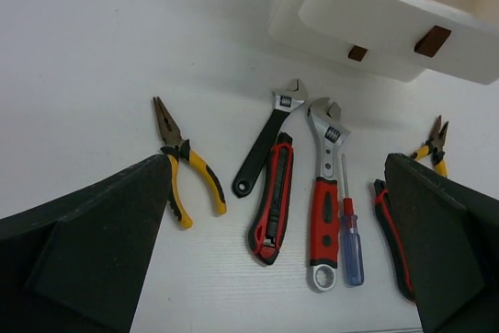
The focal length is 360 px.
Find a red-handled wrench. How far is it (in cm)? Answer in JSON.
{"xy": [323, 116], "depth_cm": 49.8}
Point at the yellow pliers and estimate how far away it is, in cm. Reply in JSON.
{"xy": [176, 148], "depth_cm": 41.0}
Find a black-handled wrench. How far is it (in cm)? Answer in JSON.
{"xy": [291, 97], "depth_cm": 49.7}
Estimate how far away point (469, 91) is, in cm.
64.8
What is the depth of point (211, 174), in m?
0.409
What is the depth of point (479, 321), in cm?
7.9
